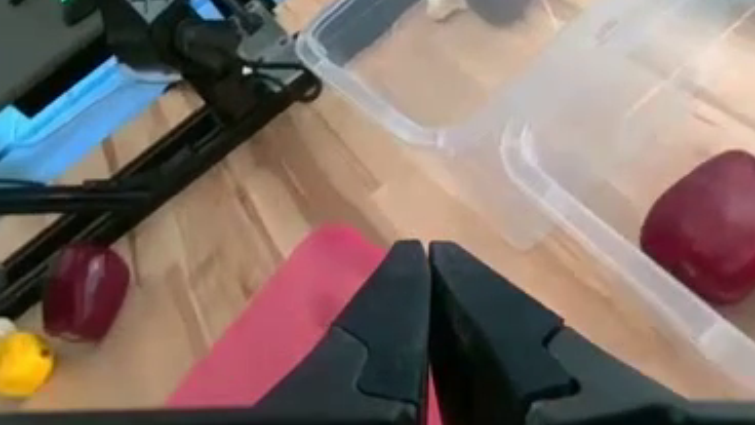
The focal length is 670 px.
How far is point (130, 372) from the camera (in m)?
0.55
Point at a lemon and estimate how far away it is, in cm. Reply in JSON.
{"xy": [15, 364], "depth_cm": 57.8}
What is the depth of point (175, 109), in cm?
77.6
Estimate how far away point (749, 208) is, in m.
0.34
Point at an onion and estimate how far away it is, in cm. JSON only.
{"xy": [85, 288], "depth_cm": 56.9}
